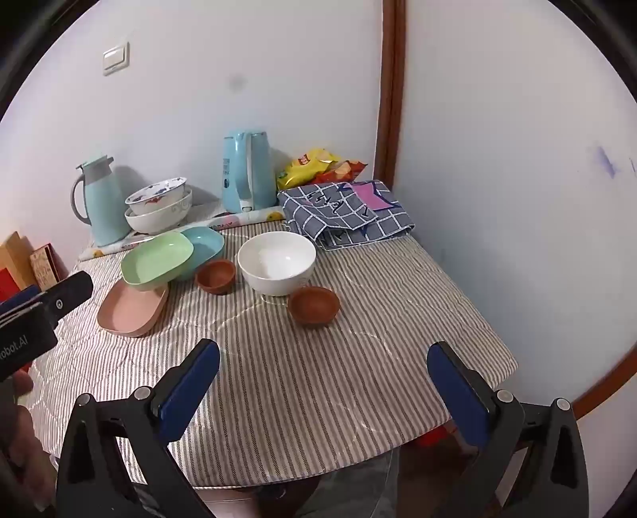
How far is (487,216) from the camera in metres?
0.43

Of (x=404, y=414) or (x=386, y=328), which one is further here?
(x=386, y=328)

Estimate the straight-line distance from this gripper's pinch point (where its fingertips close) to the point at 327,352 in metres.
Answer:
0.19

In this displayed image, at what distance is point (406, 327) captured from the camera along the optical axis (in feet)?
1.12

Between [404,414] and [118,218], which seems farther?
[118,218]

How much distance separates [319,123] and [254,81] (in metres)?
0.23

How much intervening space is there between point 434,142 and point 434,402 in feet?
1.92

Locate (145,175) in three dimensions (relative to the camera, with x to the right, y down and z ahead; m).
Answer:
(-0.517, -0.280, 0.535)

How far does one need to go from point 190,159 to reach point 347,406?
2.287 ft

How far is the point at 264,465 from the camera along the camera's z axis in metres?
0.19

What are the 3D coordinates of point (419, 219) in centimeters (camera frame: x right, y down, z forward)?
(28.2, -15.3, 67.7)

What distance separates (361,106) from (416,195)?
1.062ft

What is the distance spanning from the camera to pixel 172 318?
333mm

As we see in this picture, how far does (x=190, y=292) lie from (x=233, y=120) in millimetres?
480

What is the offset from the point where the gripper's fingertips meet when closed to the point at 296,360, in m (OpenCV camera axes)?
(-0.035, 0.077, 0.168)

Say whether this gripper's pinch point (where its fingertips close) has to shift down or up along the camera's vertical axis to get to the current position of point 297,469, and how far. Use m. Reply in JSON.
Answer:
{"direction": "down", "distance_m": 0.170}

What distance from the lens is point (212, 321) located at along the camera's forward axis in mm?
334

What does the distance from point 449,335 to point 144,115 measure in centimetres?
86.7

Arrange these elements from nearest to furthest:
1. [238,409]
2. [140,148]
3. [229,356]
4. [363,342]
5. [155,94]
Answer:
[238,409] → [229,356] → [363,342] → [155,94] → [140,148]

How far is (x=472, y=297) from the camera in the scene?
513 mm

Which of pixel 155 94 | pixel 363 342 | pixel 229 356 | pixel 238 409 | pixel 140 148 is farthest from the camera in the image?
pixel 140 148

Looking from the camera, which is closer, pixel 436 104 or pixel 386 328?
pixel 386 328

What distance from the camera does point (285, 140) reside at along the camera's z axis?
630 millimetres

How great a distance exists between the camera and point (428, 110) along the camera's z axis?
500 mm

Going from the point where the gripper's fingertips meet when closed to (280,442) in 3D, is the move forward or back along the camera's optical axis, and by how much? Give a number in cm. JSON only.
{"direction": "forward", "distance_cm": 8.7}

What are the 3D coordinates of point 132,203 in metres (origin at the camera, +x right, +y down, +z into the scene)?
(-0.445, -0.157, 0.427)

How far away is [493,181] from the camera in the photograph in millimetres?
387
